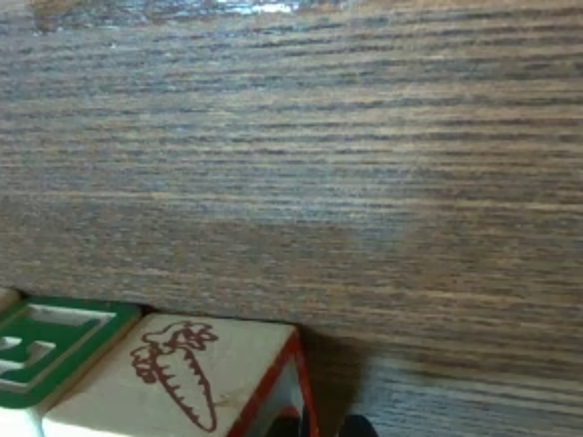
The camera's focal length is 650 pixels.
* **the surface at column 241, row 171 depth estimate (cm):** 9.9
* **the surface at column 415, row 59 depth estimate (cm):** 8.2
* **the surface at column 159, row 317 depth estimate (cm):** 11.7
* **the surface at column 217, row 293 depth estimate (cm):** 11.2
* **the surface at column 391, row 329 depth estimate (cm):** 10.1
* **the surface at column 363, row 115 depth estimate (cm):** 8.8
